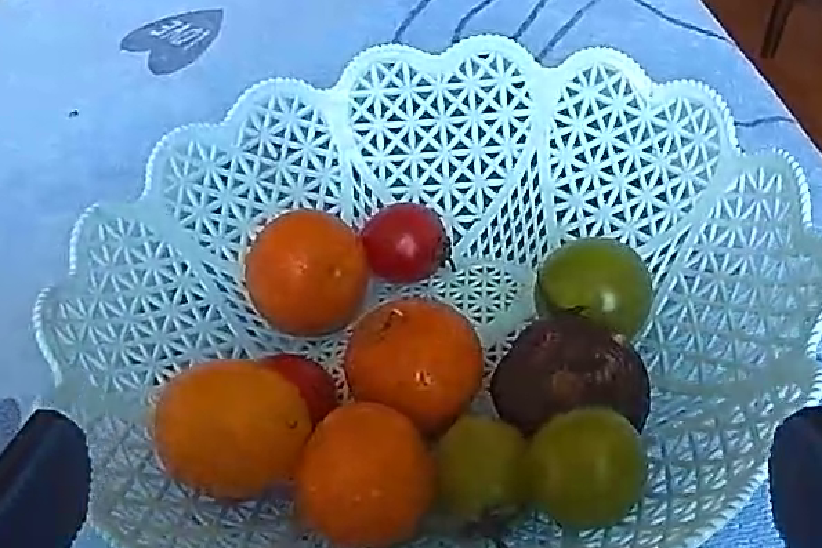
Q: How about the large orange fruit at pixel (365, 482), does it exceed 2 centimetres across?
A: yes
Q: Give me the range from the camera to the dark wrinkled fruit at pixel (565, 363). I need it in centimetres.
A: about 21.6 centimetres
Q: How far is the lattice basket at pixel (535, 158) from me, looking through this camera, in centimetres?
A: about 30.0 centimetres
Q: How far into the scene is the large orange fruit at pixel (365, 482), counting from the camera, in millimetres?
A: about 188 millimetres
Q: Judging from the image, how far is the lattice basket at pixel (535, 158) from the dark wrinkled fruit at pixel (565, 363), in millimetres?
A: about 101 millimetres
